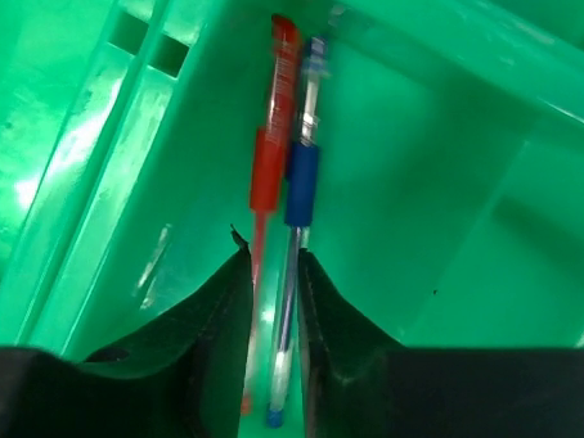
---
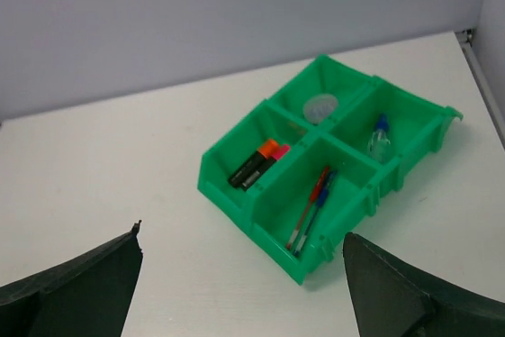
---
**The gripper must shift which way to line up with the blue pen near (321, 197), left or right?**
Right

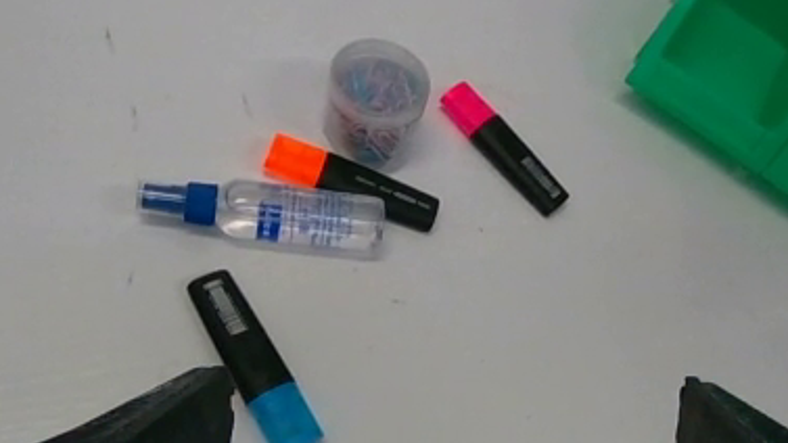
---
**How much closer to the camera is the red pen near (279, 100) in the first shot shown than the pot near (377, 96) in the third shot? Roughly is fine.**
31 centimeters

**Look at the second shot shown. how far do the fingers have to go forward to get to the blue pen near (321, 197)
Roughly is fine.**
26 centimeters

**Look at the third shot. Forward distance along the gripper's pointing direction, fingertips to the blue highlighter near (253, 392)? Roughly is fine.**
14 centimeters

